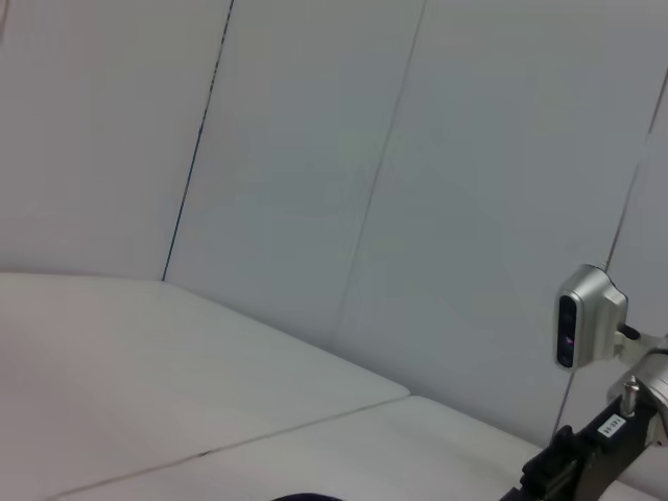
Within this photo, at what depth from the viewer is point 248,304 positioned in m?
1.086

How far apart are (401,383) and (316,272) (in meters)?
0.219

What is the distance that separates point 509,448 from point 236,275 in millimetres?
526

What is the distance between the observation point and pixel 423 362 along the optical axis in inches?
36.89

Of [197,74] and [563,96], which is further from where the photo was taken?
[197,74]

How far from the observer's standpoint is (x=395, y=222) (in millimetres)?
958

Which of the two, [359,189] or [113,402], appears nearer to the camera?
[113,402]

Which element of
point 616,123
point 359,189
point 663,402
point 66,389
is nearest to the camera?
point 663,402

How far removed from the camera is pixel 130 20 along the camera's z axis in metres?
0.973

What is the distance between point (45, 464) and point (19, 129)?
59.0 centimetres

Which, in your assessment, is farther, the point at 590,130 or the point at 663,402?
the point at 590,130

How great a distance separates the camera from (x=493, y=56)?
0.889 meters

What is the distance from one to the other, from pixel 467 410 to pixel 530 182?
331mm

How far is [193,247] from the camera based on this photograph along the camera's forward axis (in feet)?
3.738

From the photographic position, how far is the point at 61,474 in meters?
0.470

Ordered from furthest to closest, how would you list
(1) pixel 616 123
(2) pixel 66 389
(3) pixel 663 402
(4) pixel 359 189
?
(4) pixel 359 189, (1) pixel 616 123, (2) pixel 66 389, (3) pixel 663 402

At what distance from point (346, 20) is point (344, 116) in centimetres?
14.8

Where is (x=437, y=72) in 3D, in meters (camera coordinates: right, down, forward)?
(0.161, -0.263, 0.927)

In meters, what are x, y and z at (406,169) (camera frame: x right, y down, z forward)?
(0.119, -0.126, 0.950)

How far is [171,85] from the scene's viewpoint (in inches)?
41.49

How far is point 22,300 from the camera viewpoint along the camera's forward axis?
2.767 feet

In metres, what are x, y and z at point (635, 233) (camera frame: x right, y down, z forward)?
(0.387, -0.026, 0.806)

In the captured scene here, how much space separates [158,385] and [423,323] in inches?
16.21
